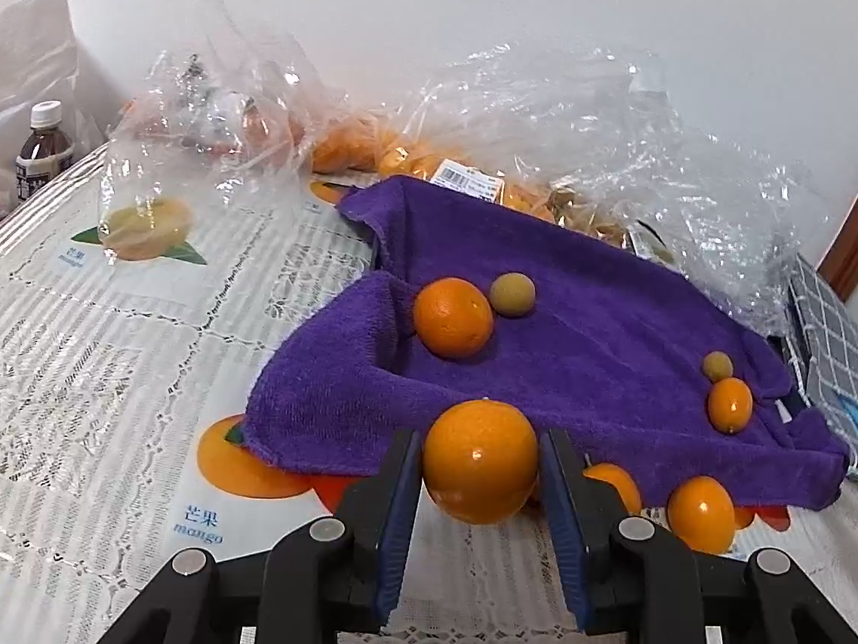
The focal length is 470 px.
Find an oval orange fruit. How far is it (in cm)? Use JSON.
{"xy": [480, 448], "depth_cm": 11.1}
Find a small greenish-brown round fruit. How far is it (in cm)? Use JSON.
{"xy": [514, 294], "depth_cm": 27.4}
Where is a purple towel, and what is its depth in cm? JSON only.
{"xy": [610, 349], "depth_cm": 30.0}
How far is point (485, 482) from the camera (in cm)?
11.0
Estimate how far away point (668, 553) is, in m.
0.068
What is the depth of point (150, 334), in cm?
17.0
